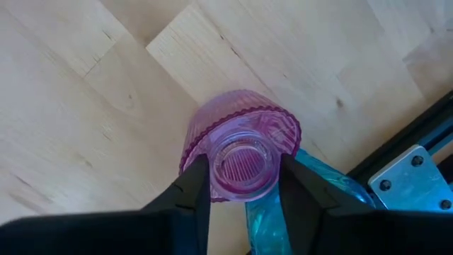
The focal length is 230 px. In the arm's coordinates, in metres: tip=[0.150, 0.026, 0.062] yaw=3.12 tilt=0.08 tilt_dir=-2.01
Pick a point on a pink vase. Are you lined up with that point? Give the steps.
Pink vase: at (241, 150)
Spot straight below the gripper: (248, 164)
Error right in the picture ≈ -0.003 m
Error up in the picture ≈ 0.006 m
Picture right, in the arm's axes = (cos(yaw), sin(yaw)) = (cos(3.12), sin(3.12)) = (-1.000, 0.022)
Picture up, in the arm's axes = (-sin(yaw), cos(yaw)) = (-0.022, -1.000)
Move = error right · picture right + error up · picture up = -0.003 · (-1.000, 0.022) + 0.006 · (-0.022, -1.000) = (0.003, -0.006) m
New position = tip + move = (0.150, 0.026) + (0.003, -0.006) = (0.153, 0.020) m
Length of the move = √(0.003² + (-0.006)²) = 0.007 m
Lined up (within 0.02 m)? 0.007 < 0.02, so yes
